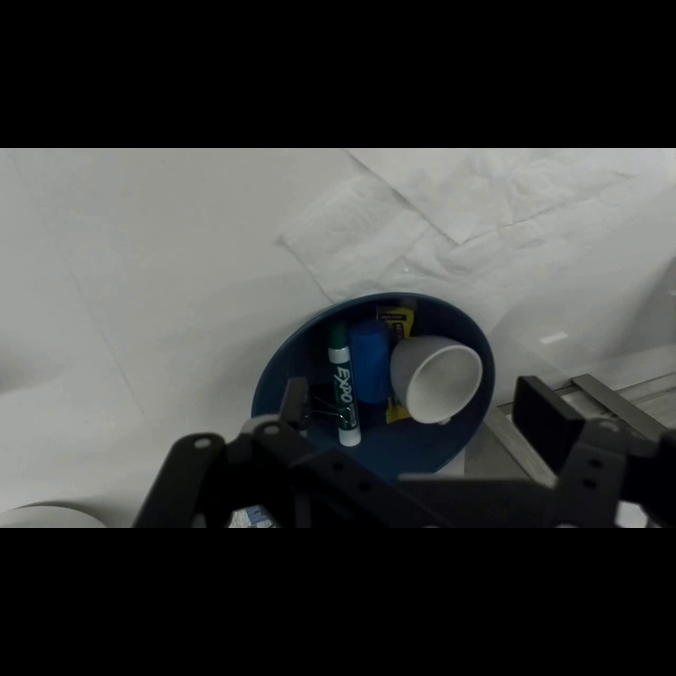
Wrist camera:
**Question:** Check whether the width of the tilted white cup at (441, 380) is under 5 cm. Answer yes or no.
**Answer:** No.

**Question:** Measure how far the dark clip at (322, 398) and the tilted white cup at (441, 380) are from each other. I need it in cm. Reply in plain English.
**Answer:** From the dark clip at (322, 398) to the tilted white cup at (441, 380) it is 10.0 cm.

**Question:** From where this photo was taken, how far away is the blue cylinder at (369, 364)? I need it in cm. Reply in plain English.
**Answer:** From the lens, the blue cylinder at (369, 364) is about 30.0 cm away.

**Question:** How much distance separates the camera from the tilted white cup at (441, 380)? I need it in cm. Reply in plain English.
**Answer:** The camera is separated from the tilted white cup at (441, 380) by 28.8 cm.

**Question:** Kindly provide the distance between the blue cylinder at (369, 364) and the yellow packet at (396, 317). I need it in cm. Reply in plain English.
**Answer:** The estimated distance from the yellow packet at (396, 317) to the blue cylinder at (369, 364) is 4.2 cm.

